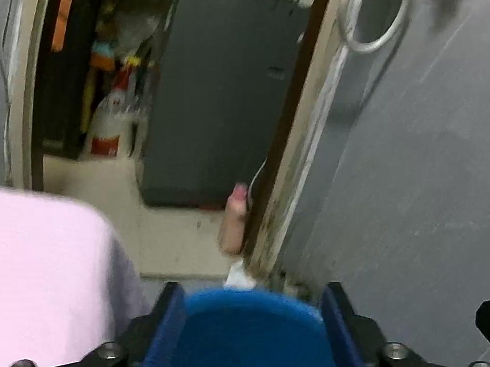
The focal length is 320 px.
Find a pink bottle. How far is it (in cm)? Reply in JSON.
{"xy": [229, 239], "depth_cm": 103.7}
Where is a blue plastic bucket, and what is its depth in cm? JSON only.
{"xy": [252, 355], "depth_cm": 39.6}
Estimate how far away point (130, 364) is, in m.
0.074
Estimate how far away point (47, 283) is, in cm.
15.8
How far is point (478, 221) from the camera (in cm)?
44.5
